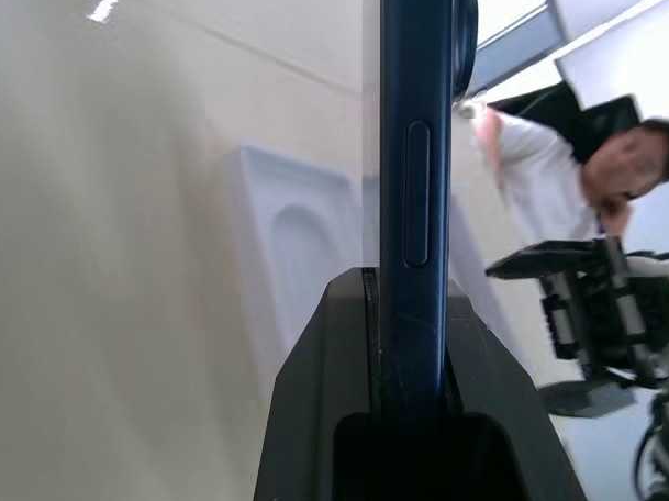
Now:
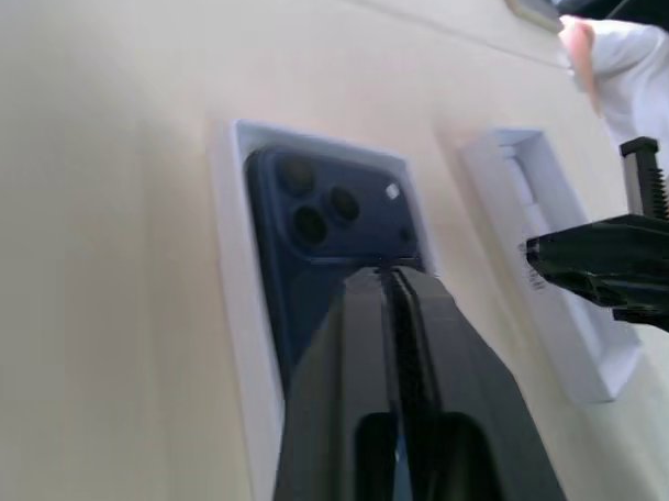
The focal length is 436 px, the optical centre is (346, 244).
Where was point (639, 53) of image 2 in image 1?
[537, 145]
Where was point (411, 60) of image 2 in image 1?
[356, 126]
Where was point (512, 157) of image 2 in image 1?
hidden
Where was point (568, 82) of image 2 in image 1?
[477, 160]
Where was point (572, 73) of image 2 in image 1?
[480, 152]
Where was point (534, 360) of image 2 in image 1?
hidden
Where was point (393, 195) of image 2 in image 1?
moved
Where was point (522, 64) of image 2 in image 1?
hidden
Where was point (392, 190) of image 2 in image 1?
moved
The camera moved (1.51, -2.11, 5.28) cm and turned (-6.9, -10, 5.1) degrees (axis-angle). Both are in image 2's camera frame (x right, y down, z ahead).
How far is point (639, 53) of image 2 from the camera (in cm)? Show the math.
In image 1: (537, 145)
Lens distortion: small
Without the rotation = (537, 145) rotated by (6.9, 10, -5.1) degrees = (633, 52)
Disparity in x = 633 − 639 = -6 px, too small to triangulate
Depth ≈ 96.8 cm
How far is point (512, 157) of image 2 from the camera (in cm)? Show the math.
In image 1: hidden, so can't triangulate
Depth ≈ 31.2 cm
